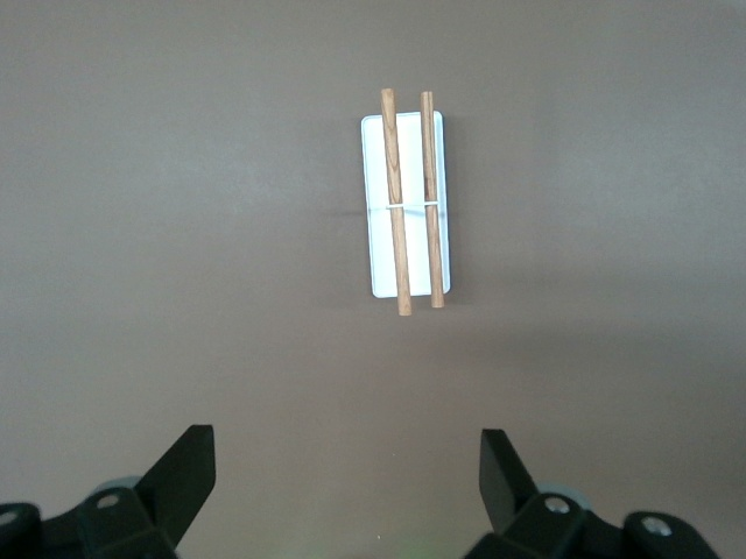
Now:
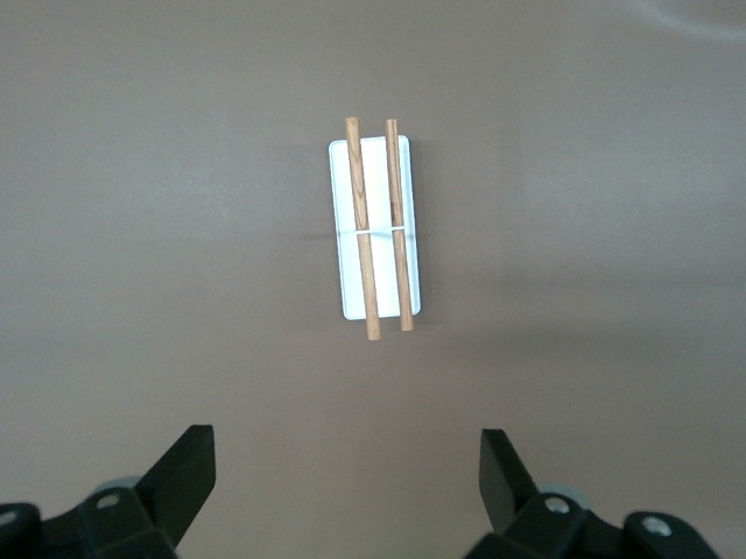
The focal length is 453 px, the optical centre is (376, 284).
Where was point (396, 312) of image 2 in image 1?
[427, 290]
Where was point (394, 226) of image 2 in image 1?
[427, 201]
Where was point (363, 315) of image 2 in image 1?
[393, 291]
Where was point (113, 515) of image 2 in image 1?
on the gripper
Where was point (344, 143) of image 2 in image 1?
[378, 118]
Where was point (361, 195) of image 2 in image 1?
[395, 168]
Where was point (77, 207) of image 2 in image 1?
[113, 181]
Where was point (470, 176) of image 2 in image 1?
[504, 154]
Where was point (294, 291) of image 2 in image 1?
[323, 268]
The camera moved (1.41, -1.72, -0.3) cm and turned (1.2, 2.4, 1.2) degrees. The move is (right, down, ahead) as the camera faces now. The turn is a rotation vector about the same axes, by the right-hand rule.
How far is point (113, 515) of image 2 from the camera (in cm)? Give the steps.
In image 1: it moves with the camera, so can't triangulate
Depth by eye ~ 10.4 cm
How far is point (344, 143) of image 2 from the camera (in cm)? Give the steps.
In image 1: (378, 118)
Lens distortion: small
With the camera's turn undone = (378, 118) rotated by (-1.2, -2.4, -1.2) degrees = (356, 129)
Parallax in y = 129 - 143 = -14 px
Pixels from centre = 129 - 284 = -155 px
Depth = (focal length * move down - pixels from centre * move ahead) / parallax = (453 * (-1.72) - (-155) * (-0.3)) / (-14) = (-779.16 - 46.5) / (-14) = -825.66 / (-14) = 59.0 cm
